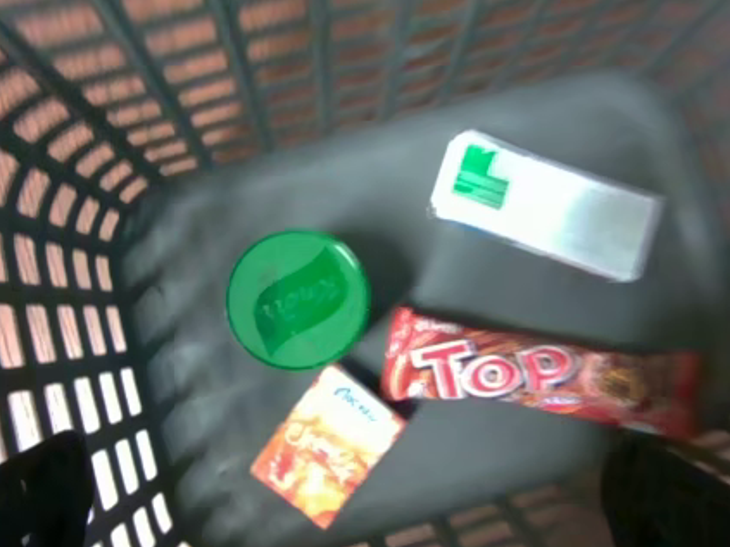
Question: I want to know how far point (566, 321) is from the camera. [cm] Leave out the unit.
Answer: 34.4

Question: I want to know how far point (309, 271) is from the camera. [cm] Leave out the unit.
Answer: 25.3

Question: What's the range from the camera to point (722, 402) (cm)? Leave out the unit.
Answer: 33.5

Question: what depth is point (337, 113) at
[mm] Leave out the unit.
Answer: 311

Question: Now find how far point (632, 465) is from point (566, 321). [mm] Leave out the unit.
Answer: 268

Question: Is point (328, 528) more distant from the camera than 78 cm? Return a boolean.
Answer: False

